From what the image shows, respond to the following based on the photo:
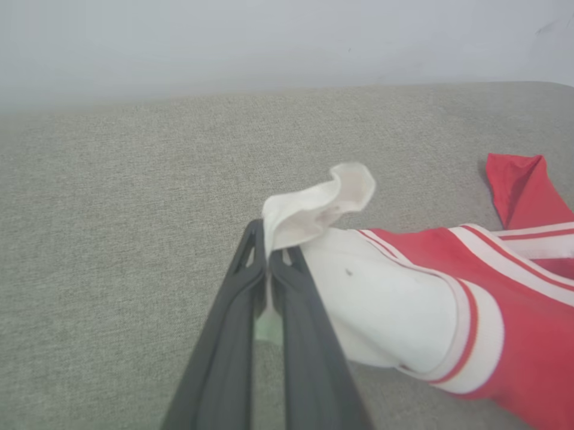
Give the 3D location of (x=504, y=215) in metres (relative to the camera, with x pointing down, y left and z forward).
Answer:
(0.000, -0.180, 0.242)

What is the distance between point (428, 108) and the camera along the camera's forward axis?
13.11 inches

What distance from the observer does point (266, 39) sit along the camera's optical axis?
42.4 cm

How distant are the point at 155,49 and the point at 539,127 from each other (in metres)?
0.501

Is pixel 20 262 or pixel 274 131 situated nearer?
pixel 20 262

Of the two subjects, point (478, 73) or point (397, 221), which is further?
point (478, 73)

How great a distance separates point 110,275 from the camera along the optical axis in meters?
0.176

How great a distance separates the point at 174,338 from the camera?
0.161 meters

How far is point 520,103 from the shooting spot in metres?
0.373

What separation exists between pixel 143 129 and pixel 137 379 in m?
0.203

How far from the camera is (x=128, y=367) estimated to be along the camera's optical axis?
0.151m

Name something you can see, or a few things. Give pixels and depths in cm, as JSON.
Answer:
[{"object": "pale wall", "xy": [260, 42], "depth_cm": 42.5}]

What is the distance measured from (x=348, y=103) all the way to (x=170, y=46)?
26.6cm

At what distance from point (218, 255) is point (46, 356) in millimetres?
103

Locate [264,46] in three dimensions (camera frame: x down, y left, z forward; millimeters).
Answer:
(-255, 34, 431)

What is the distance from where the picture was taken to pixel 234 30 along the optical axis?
40.0 cm

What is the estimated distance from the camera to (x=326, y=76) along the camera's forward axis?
1.660ft

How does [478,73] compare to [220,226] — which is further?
[478,73]
